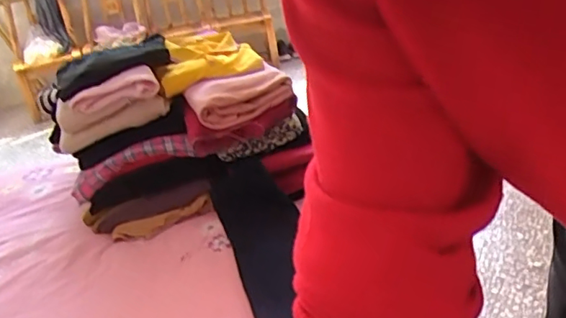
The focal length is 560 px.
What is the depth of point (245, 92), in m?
1.008
